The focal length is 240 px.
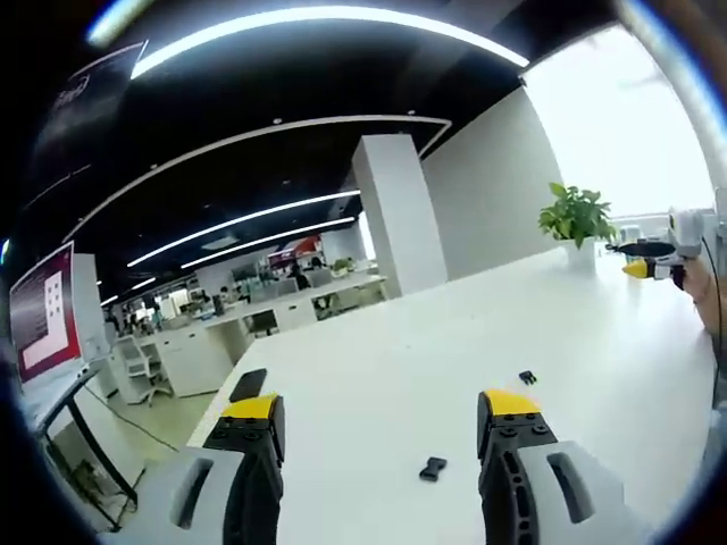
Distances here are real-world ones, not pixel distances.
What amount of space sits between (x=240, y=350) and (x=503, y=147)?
3.827 meters

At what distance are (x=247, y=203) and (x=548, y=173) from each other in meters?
4.201

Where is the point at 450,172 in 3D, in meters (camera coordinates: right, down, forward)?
(1.091, -1.651, 3.036)

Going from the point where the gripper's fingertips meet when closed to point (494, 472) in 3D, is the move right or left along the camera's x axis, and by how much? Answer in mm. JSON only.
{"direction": "right", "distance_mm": 43}

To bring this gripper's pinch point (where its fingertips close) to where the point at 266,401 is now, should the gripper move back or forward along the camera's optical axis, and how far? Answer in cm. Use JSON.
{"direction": "back", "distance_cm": 3.0}

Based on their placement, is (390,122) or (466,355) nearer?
(466,355)

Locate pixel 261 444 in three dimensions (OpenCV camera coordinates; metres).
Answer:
(-0.040, 0.056, 0.065)

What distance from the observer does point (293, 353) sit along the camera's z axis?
67.0 centimetres

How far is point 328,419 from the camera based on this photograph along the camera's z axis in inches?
12.64

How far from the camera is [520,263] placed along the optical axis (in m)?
1.173

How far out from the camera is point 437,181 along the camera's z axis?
3371mm

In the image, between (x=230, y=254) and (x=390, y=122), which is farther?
(x=230, y=254)

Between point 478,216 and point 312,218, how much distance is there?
3.075 m

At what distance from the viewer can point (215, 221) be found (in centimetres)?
353.4

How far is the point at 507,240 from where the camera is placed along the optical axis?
8.069 ft

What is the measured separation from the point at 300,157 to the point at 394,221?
1.535m

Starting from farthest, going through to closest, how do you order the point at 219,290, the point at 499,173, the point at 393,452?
1. the point at 219,290
2. the point at 499,173
3. the point at 393,452

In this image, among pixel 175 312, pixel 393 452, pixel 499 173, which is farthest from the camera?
pixel 175 312

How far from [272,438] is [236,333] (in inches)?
118.62

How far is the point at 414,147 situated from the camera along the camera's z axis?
2659mm

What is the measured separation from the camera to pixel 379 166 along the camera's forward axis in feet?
8.449

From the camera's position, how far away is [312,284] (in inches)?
161.47

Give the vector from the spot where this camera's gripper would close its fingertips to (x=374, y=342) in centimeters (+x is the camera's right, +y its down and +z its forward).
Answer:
(0.3, 9.4, 49.7)

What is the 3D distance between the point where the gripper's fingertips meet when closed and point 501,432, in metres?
0.075

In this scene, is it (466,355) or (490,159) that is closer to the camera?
(466,355)

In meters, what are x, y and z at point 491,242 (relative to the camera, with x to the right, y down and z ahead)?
(1.467, -0.564, 2.724)

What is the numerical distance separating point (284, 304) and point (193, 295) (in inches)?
117.61
